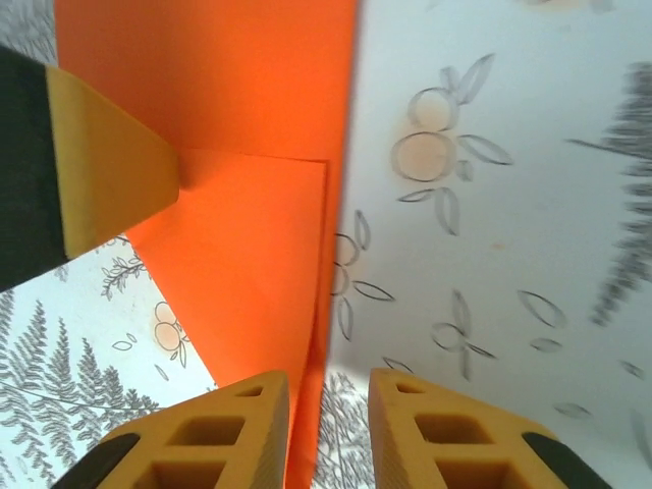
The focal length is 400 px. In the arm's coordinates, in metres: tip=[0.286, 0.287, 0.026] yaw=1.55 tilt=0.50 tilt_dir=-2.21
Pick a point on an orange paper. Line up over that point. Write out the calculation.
Orange paper: pixel (240, 80)
Spot straight below the gripper: (348, 366)
Gap right in the image ≈ -0.029 m
Gap up in the image ≈ 0.072 m
Image right, in the arm's axes = (cos(yaw), sin(yaw)) = (cos(1.55), sin(1.55)) = (0.021, 1.000)
Image up, in the arm's axes = (-sin(yaw), cos(yaw)) = (-1.000, 0.021)
Move = gap right · image right + gap up · image up = -0.029 · (0.021, 1.000) + 0.072 · (-1.000, 0.021) = (-0.073, -0.027) m
New position = tip + move = (0.286, 0.287) + (-0.073, -0.027) = (0.213, 0.260) m
Length of the move = √((-0.073)² + (-0.027)²) = 0.078 m
Lined up before the move (within 0.02 m)? 0.078 ≥ 0.02, so no
